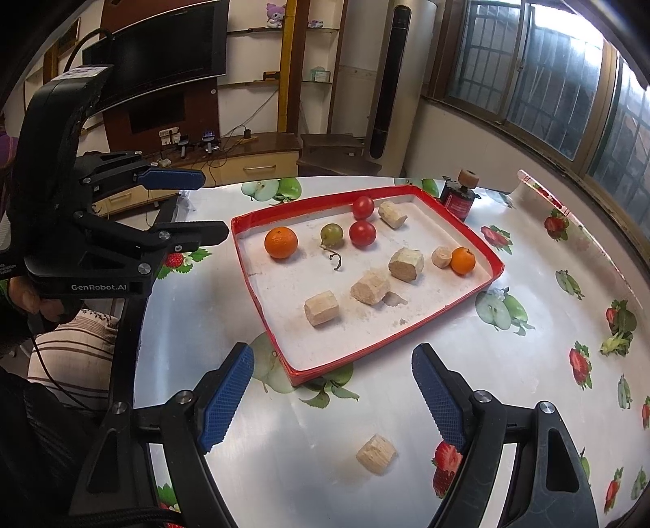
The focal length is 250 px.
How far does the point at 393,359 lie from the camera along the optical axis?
0.700ft

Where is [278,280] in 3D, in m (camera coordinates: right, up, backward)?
(-0.055, 0.000, -0.258)

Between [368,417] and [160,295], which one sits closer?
[368,417]

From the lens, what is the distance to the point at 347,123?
1875 millimetres

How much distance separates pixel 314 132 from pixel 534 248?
2052 millimetres

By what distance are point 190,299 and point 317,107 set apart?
2.109 meters

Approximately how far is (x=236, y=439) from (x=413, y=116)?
217.0 cm

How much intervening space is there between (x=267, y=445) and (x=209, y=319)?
127mm

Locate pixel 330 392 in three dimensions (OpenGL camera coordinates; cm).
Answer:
(-0.1, -9.2, -18.9)

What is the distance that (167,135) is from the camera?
1.466 meters

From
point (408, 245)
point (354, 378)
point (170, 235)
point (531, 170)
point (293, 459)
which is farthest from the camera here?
point (531, 170)

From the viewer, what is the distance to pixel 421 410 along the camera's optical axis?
18.3 centimetres

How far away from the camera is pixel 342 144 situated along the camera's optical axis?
1411mm

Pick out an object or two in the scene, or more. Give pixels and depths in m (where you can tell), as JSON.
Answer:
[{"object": "table", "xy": [508, 366], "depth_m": 0.212}, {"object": "green grape", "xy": [331, 234], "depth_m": 0.287}, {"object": "red-rimmed white tray", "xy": [260, 301]}, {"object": "dark red can", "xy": [459, 199], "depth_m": 0.354}]

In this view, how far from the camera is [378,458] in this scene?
0.450ft

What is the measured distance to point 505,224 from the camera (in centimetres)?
42.0

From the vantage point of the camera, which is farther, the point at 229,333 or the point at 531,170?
the point at 531,170

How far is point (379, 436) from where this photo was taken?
5.95 inches
